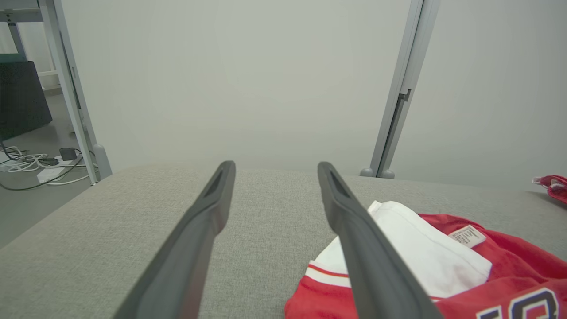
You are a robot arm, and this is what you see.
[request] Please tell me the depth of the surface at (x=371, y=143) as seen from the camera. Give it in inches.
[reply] 27.4 inches
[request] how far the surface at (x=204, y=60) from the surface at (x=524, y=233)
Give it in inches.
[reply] 30.2 inches
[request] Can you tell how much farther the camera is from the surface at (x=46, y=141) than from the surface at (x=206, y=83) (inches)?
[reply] 26.7 inches
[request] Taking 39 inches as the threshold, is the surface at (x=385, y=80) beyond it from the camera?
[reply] No
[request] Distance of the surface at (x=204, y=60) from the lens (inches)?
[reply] 25.0 inches
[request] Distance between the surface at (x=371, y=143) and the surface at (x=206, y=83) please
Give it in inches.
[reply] 21.7 inches
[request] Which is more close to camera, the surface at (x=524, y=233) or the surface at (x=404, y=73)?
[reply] The surface at (x=524, y=233)
